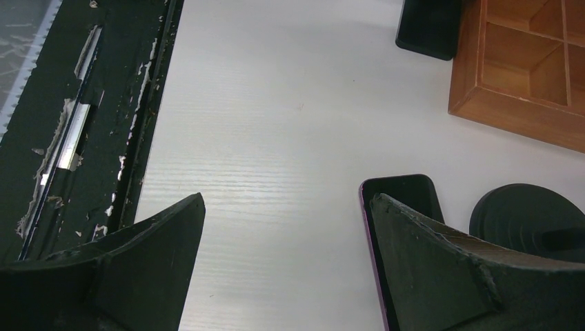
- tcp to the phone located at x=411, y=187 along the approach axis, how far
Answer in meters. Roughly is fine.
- 0.08 m
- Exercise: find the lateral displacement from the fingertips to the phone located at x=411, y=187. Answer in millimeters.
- 113 mm right
